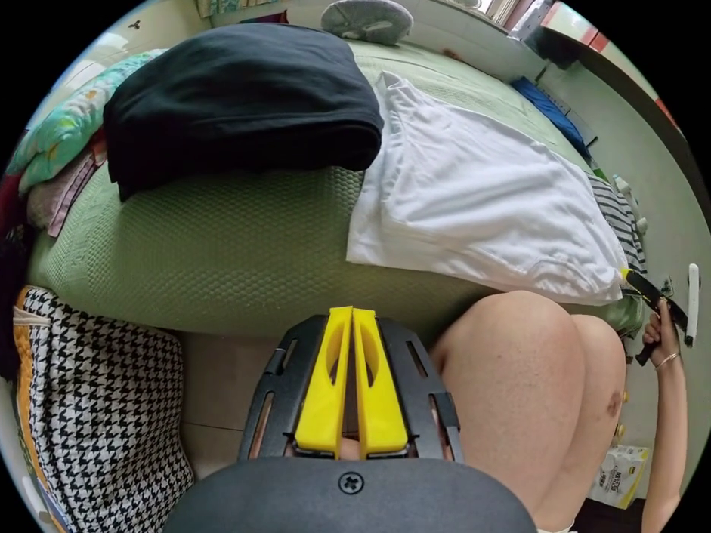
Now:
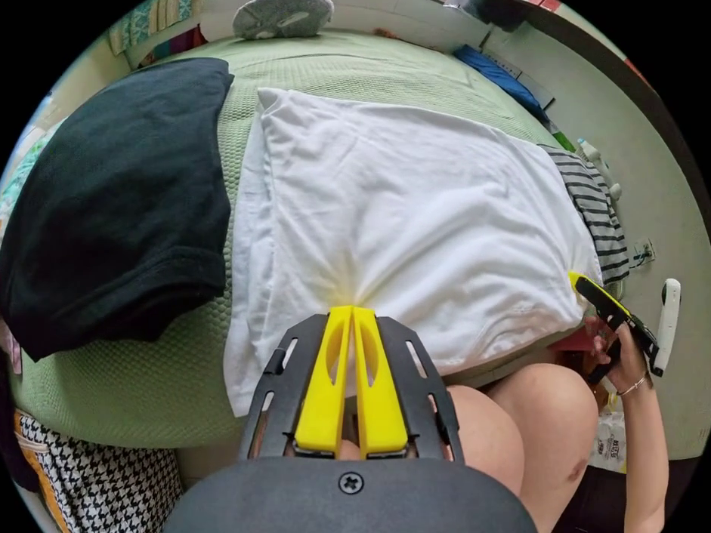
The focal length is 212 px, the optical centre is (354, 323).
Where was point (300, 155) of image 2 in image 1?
[418, 117]
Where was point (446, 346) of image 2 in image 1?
[516, 258]
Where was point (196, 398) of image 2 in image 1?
[303, 246]
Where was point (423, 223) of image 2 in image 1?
[497, 181]
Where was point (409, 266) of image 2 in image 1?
[490, 199]
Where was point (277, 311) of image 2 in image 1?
[410, 187]
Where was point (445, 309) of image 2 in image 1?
[513, 234]
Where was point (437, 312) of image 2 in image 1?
[509, 234]
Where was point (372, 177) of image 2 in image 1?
[464, 146]
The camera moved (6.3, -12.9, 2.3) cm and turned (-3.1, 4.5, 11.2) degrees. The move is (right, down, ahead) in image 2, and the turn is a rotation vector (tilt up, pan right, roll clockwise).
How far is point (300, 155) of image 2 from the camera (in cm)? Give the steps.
Same point in image 1: (418, 117)
Lens distortion: too large to triangulate
Depth by eye ≈ 15.2 cm
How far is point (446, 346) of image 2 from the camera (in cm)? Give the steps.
Same point in image 1: (516, 258)
Lens distortion: too large to triangulate
Depth by eye ≈ 16.7 cm
